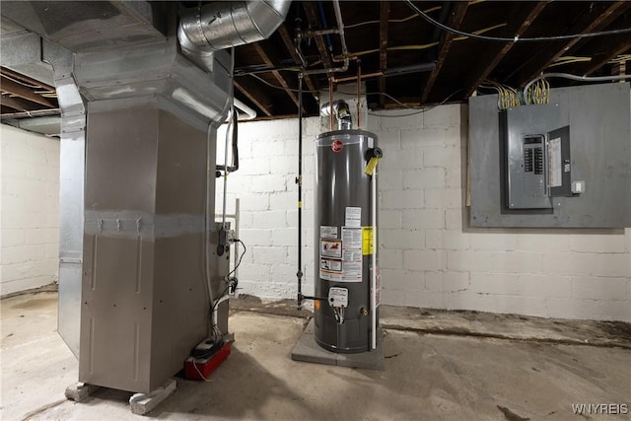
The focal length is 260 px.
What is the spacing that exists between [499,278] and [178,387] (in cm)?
273

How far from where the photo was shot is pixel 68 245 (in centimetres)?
149

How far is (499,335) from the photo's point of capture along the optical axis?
2.08 meters

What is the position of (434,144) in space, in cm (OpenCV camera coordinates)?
(119, -66, 261)

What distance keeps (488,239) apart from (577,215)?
0.70 metres

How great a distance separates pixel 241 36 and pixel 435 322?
8.32 feet

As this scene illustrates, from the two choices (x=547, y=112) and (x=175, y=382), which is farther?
(x=547, y=112)

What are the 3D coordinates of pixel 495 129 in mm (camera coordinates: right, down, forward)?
(1671, -751, 2426)

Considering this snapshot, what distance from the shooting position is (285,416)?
1285mm

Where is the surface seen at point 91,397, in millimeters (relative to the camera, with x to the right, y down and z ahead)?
(-1194, 997, 1391)

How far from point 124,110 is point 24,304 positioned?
2915 mm

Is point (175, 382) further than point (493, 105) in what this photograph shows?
No

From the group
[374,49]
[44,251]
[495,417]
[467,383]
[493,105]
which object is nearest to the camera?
[495,417]

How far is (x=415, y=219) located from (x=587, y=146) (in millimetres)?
1527

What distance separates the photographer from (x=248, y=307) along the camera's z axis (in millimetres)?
2691

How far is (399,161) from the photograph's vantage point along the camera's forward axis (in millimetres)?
2664

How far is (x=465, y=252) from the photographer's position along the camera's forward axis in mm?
2539

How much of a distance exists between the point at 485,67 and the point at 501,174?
0.94 m

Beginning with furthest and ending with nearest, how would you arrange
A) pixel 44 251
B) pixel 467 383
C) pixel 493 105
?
1. pixel 44 251
2. pixel 493 105
3. pixel 467 383

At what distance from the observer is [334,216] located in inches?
70.3

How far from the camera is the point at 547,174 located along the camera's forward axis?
2293 millimetres

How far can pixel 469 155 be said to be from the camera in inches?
97.7
